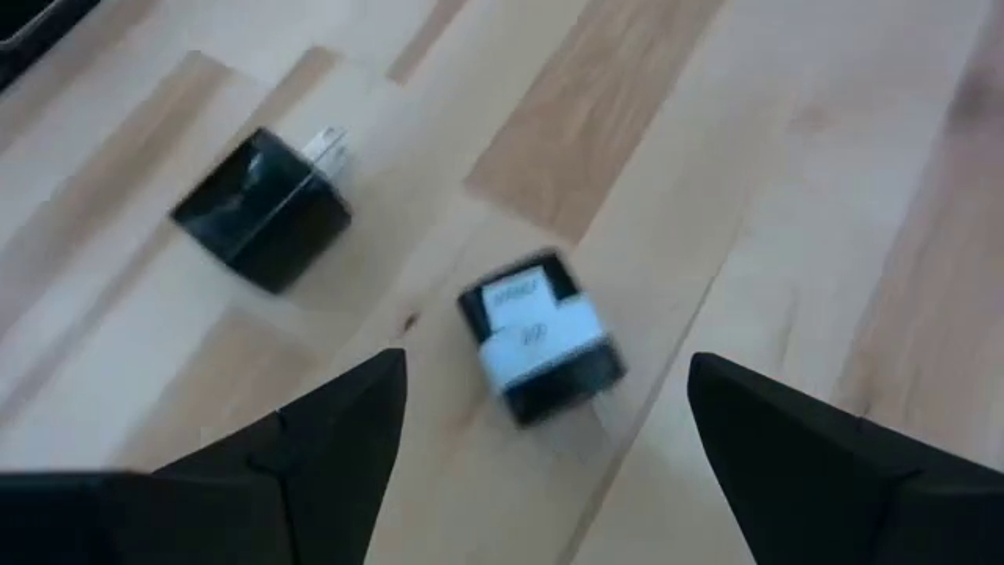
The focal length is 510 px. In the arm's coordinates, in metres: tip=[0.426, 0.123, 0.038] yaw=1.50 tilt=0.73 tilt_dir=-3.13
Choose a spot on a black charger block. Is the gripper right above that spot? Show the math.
Black charger block: pixel (267, 214)
Going straight down, the gripper lands at: (550, 384)
Error right in the image ≈ -0.080 m
Error up in the image ≈ 0.049 m
Image right, in the arm's axes = (cos(yaw), sin(yaw)) = (cos(1.50), sin(1.50)) = (0.071, 0.997)
Image up, in the arm's axes = (-sin(yaw), cos(yaw)) = (-0.997, 0.071)
Move = error right * image right + error up * image up = -0.080 * (0.071, 0.997) + 0.049 * (-0.997, 0.071) = (-0.055, -0.076) m
Goal = tip + move = (0.426, 0.123) + (-0.055, -0.076) = (0.371, 0.047) m
Length of the move = sqrt((-0.055)^2 + (-0.076)^2) = 0.094 m
Lined up (within 0.02 m)? 0.094 >= 0.02, so no
